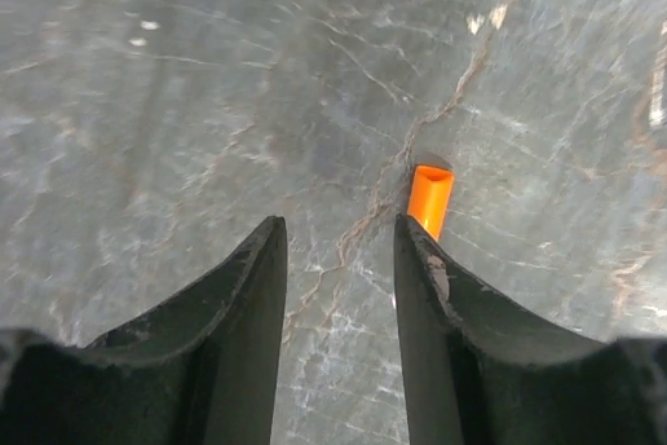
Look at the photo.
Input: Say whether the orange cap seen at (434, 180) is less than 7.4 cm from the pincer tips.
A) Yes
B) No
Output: A
